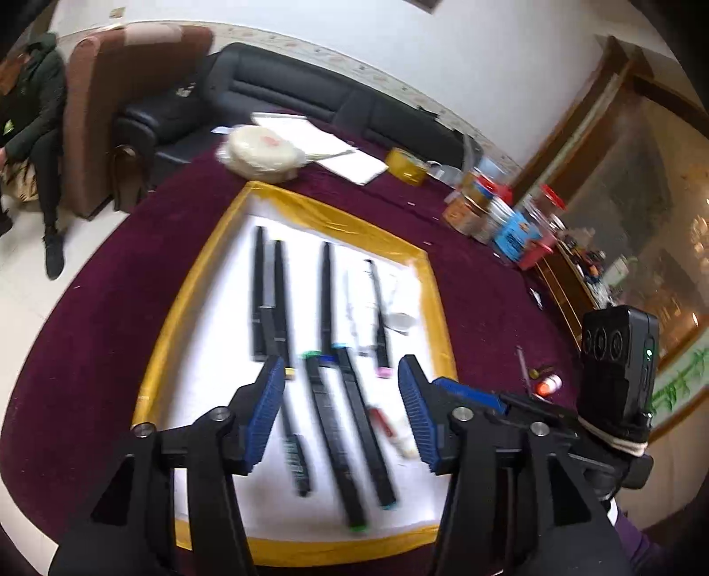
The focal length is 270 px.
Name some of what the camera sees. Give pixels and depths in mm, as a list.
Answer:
- pink-tipped marker [381, 319]: 267 mm
- maroon table [479, 301]: 418 mm
- round white pack [262, 153]: 310 mm
- yellow tape roll [406, 166]: 590 mm
- green-tipped marker [335, 443]: 178 mm
- small red-and-white bottle [547, 384]: 344 mm

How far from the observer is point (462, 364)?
305 mm

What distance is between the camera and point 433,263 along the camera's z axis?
0.419 metres

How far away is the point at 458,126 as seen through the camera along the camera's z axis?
1.442 metres

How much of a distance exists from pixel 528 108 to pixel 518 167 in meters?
0.484

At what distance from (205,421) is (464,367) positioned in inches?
12.10

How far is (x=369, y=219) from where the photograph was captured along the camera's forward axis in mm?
410

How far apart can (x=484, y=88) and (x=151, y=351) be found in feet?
6.578

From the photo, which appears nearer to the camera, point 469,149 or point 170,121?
point 170,121

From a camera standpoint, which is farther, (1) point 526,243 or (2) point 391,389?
(1) point 526,243

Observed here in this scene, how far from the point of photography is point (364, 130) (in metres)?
1.296

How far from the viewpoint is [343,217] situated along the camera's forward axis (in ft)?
1.009

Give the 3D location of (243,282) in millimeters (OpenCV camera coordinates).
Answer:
(-88, -9, 235)

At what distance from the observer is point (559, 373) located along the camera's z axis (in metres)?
0.430

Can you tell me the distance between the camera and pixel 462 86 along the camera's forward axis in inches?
48.72

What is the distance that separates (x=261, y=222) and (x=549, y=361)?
58.3cm

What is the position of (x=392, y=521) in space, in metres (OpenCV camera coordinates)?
(0.040, 0.179, 0.155)

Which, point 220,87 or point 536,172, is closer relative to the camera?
point 220,87
